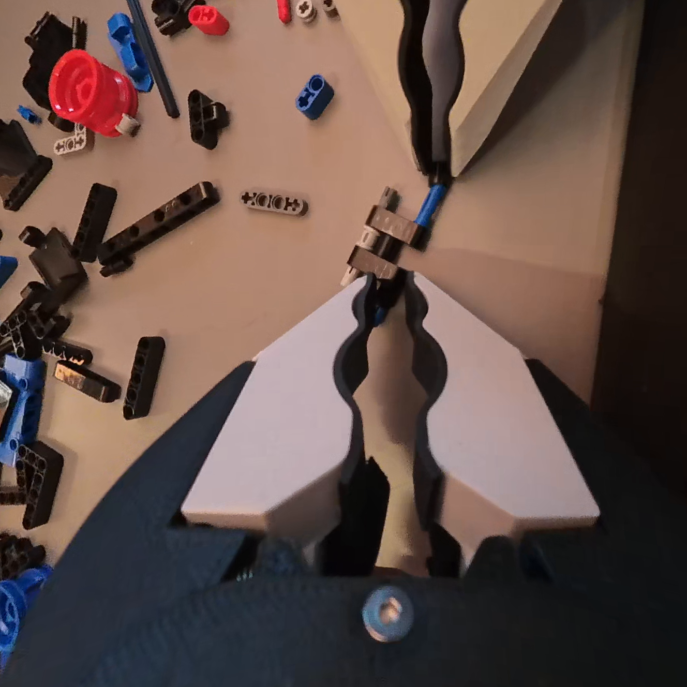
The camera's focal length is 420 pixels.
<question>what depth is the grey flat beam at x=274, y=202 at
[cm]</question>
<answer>17.2 cm.</answer>
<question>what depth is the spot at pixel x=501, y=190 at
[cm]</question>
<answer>13.6 cm.</answer>
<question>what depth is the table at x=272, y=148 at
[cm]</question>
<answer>17.6 cm.</answer>
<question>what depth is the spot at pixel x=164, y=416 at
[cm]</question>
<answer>20.6 cm.</answer>
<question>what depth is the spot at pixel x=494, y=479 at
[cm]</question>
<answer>6.7 cm.</answer>
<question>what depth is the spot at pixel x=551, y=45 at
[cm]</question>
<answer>12.7 cm.</answer>
